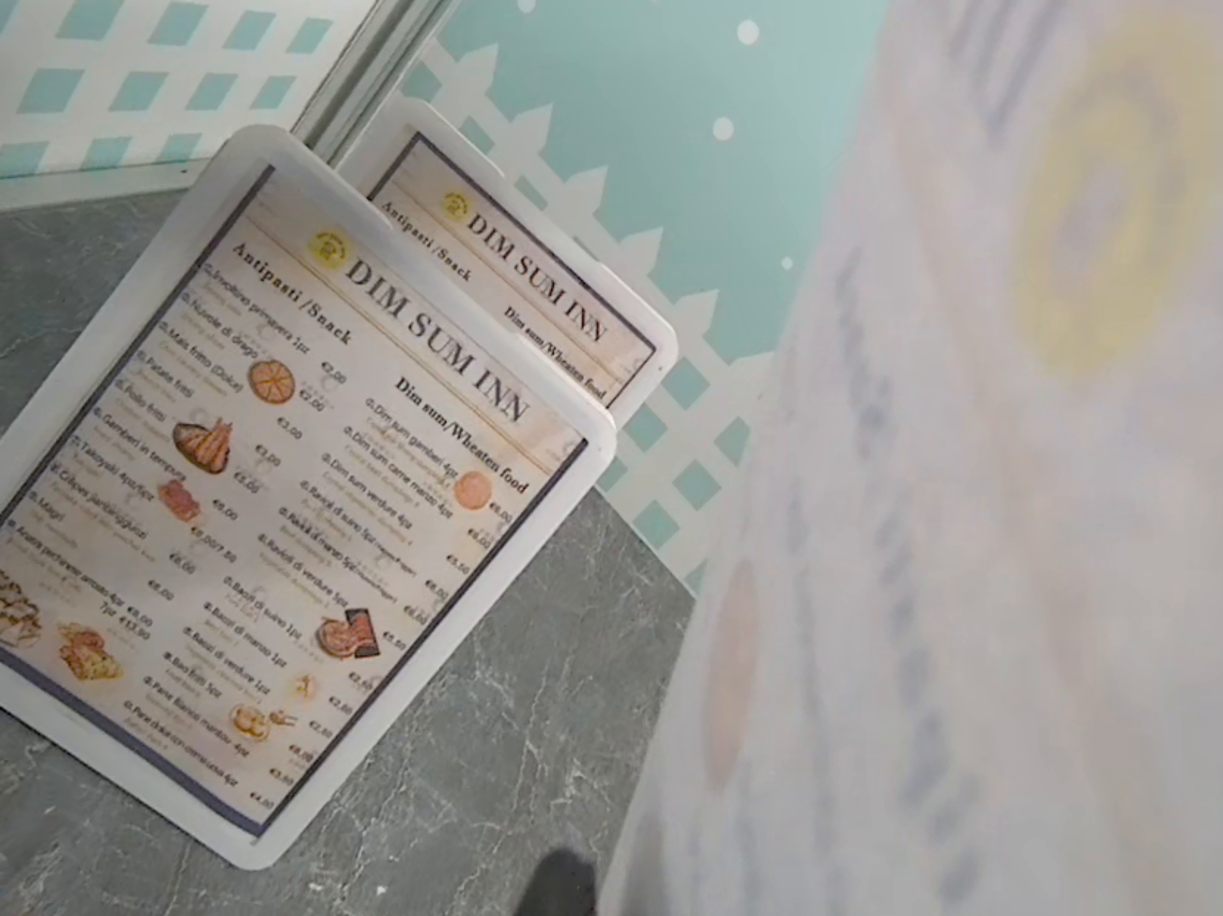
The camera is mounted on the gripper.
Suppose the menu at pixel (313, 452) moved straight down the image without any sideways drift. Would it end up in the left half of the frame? Yes.
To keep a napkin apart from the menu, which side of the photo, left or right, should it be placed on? Right.
